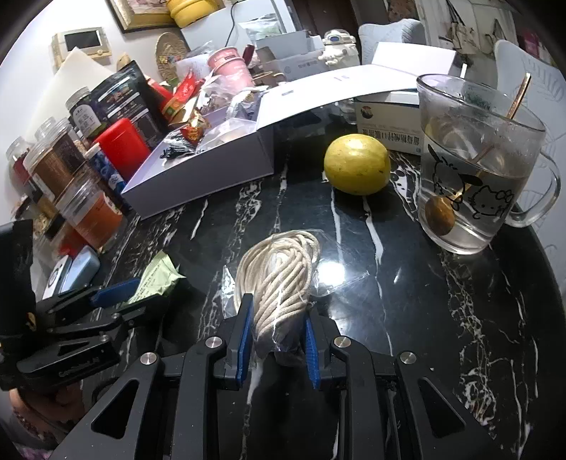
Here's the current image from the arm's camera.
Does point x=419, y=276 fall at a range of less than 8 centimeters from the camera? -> no
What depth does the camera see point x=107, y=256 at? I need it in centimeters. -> 27 centimeters
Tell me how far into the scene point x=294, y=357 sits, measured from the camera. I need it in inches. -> 4 inches
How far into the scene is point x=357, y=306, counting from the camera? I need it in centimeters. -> 13 centimeters
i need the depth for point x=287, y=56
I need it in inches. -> 20 inches
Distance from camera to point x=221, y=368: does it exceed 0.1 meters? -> no
